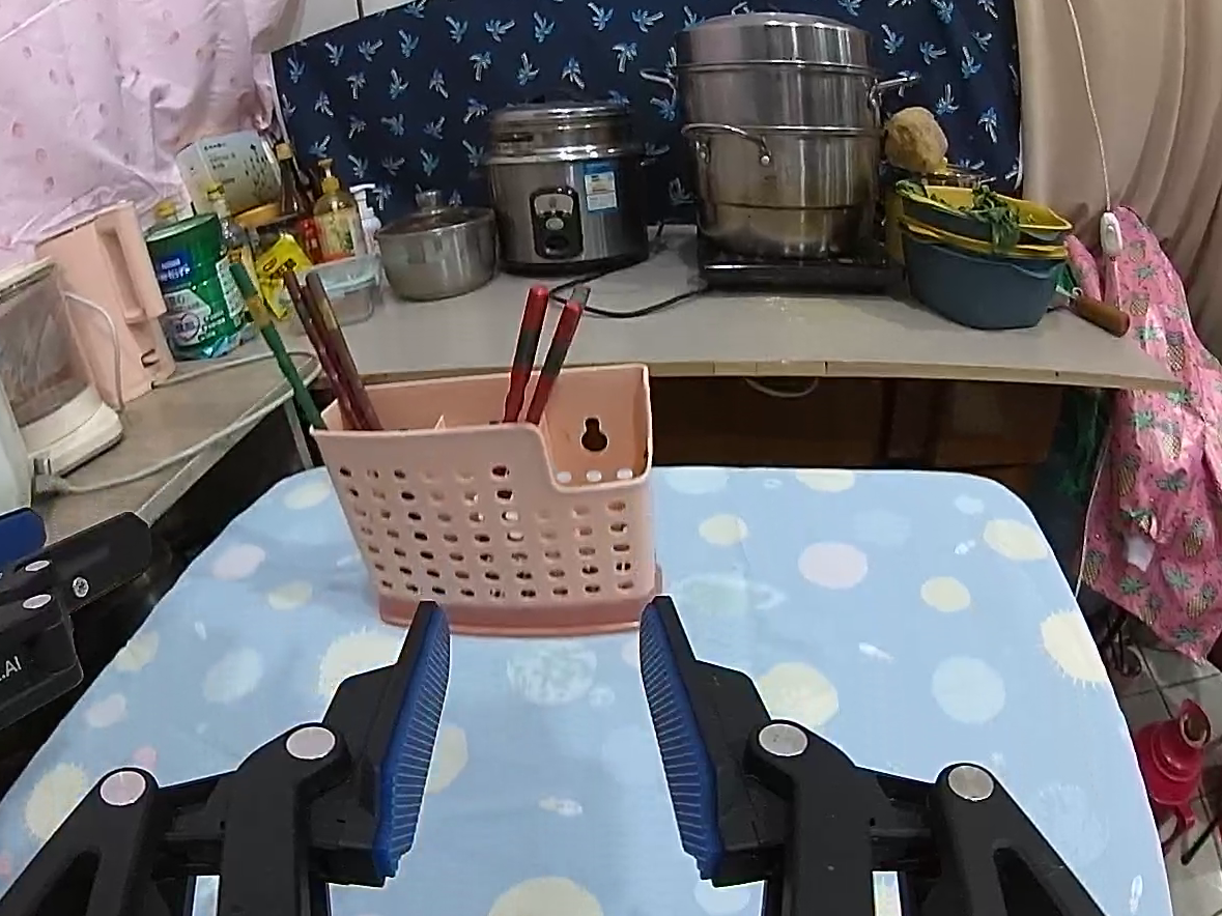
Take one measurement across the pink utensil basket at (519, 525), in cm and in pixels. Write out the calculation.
True size ~ 15.9 cm
Edges: (480, 375), (498, 634)
Size in the image = sqrt((498 - 480)**2 + (634 - 375)**2) = 260 px
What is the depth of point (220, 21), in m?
0.861
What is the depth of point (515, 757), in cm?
31.0
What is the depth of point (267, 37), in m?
1.029
